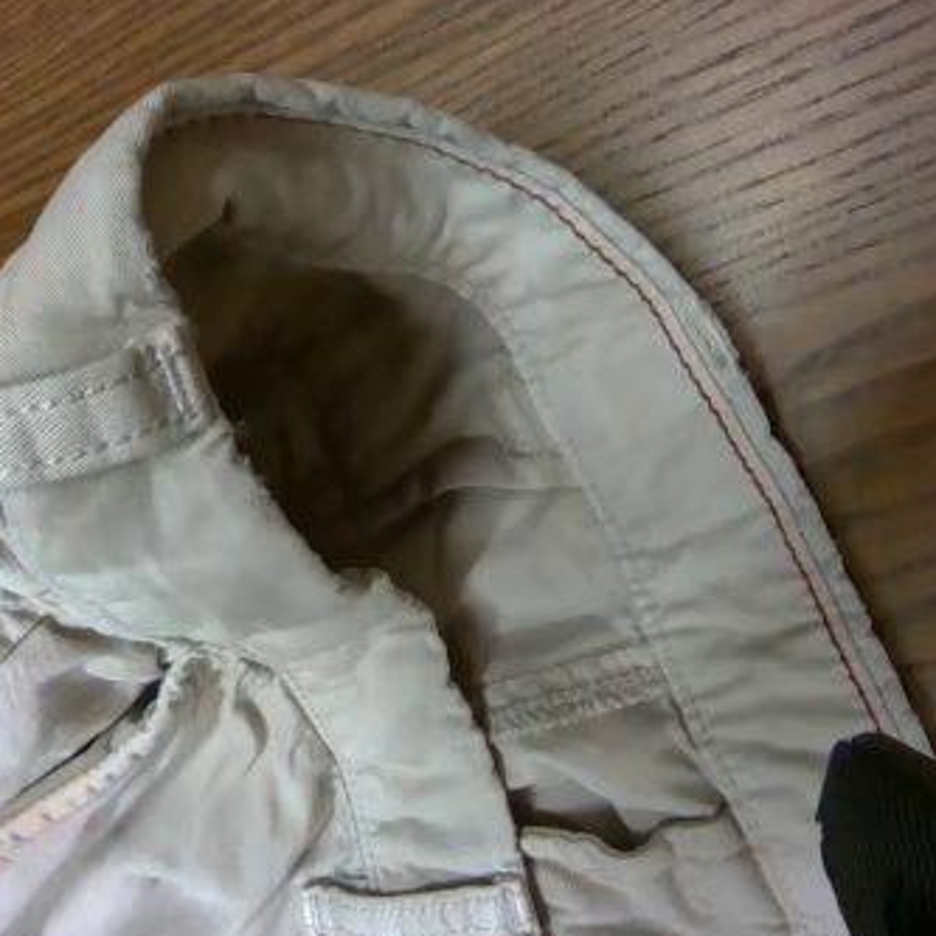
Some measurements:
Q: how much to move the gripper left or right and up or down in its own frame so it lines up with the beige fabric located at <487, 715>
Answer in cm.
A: 1.8 centimetres to the right and 5.4 centimetres down
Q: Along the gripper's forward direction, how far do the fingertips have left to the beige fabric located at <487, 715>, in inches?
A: 2.8 inches
